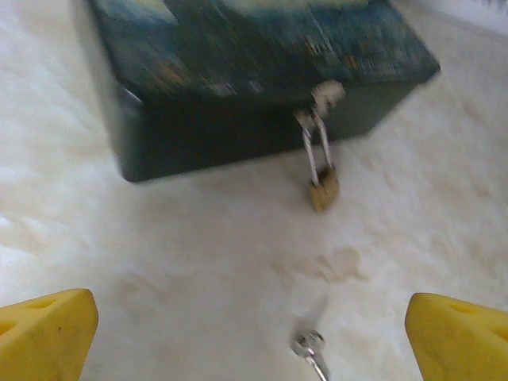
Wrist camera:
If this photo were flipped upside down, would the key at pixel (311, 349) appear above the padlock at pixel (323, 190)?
yes

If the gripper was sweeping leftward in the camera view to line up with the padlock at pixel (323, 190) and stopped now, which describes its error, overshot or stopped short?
overshot

